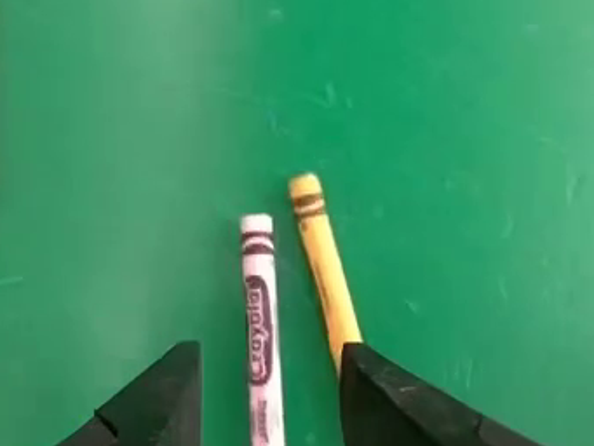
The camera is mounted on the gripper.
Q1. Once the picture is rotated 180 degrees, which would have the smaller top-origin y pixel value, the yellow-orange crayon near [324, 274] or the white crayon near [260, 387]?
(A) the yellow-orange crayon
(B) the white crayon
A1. B

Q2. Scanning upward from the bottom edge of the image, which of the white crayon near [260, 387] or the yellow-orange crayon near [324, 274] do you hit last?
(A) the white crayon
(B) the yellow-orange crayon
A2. B

